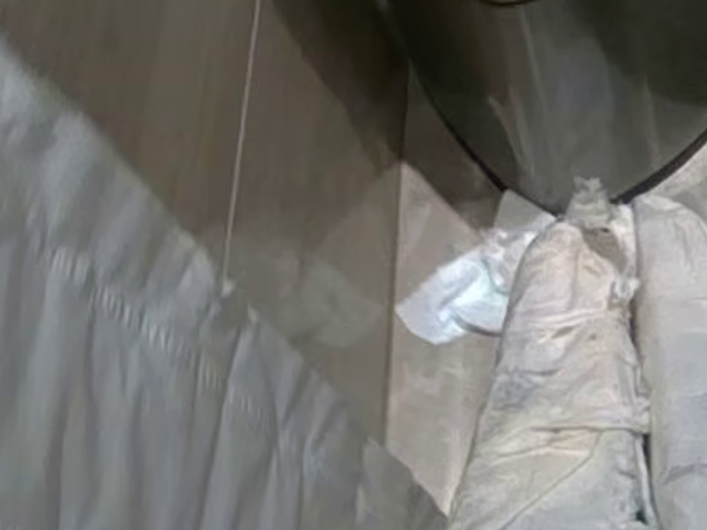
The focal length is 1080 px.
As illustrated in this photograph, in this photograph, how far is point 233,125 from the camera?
0.543 m

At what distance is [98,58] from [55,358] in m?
0.233

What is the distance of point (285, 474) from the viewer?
0.316 m

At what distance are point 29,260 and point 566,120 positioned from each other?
511 mm

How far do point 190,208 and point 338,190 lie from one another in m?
0.219

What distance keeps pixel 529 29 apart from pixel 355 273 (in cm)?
22.8

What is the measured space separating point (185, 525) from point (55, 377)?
6.4 centimetres

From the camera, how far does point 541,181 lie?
72.9cm

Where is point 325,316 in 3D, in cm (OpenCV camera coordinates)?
(-1.4, 3.2, 66.5)

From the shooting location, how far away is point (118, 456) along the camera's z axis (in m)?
0.233

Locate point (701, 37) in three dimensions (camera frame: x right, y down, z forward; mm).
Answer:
(216, -141, 648)

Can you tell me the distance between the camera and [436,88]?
2.446 ft

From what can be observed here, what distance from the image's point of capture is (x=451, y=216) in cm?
81.8

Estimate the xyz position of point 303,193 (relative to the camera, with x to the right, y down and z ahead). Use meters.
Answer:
(-0.025, -0.040, 0.635)

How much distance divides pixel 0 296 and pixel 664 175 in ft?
2.120

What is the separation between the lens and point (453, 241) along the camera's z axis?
2.659 ft

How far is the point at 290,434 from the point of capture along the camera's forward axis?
0.320 metres

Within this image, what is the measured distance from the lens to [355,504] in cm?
37.5
